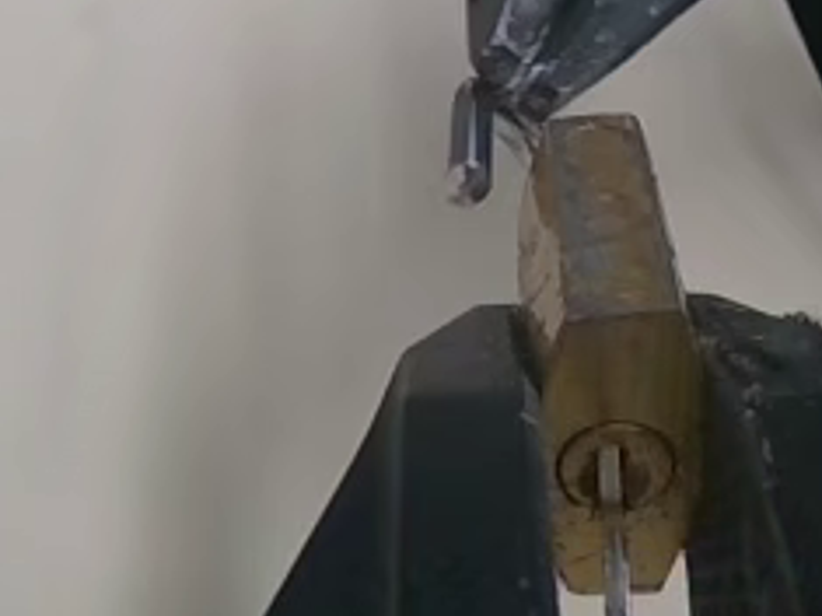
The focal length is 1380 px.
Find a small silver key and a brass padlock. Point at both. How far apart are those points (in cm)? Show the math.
Small silver key: pixel (617, 600), depth: about 9.1 cm
Brass padlock: pixel (603, 316), depth: about 8.8 cm
Gap in the image plane: about 1.9 cm
Depth gap = 9.1 - 8.8 = 0.3 cm
Distance = sqrt(gap in the image plane^2 + depth gap^2) = sqrt(1.9^2 + 0.3^2) = 1.9 cm
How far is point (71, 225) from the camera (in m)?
0.294
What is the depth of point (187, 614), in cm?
22.6
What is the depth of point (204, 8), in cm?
36.9
